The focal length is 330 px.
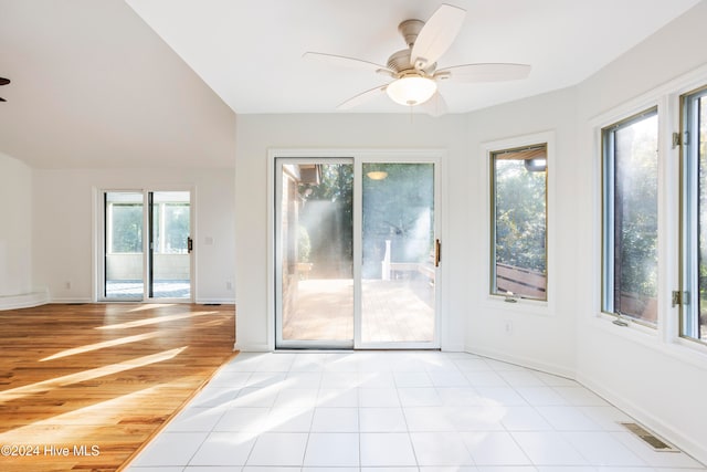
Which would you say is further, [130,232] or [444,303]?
[130,232]

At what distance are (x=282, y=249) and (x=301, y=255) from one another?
0.71 feet

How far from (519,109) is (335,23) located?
2038mm

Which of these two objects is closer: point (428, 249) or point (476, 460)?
point (476, 460)

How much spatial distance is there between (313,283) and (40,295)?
18.4 ft

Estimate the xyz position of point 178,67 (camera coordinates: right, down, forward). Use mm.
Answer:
(-1870, -1793, 3553)

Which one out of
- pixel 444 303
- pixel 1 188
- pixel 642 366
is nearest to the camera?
pixel 642 366

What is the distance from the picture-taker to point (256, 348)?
3.54m

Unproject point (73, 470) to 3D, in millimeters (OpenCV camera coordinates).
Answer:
(-1507, 1260, 1790)

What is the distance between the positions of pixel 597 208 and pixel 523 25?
1563 mm

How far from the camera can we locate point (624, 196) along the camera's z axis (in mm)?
2508

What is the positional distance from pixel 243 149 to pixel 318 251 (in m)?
1.35

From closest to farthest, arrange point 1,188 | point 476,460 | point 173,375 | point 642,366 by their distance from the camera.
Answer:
point 476,460 → point 642,366 → point 173,375 → point 1,188

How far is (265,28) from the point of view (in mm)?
2059

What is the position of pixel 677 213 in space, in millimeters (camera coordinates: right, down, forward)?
(1993, -136, 2045)

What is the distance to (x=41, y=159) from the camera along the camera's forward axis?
18.6 feet

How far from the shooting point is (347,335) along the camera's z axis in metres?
3.64

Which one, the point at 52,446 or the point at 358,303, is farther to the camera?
the point at 358,303

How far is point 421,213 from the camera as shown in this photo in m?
3.57

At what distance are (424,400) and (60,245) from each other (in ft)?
22.4

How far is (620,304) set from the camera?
2553mm

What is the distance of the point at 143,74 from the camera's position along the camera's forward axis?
361cm

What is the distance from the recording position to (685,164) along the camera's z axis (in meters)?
2.02
